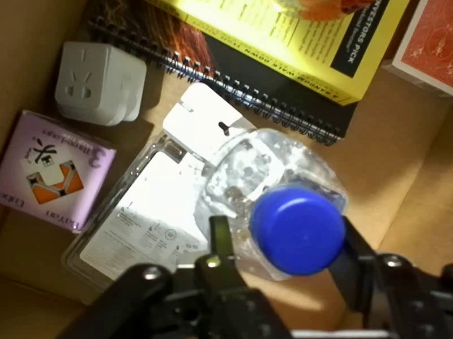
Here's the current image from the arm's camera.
the white adapter width estimate (centimeters) = 6
the white adapter camera range (centimeters) = 26
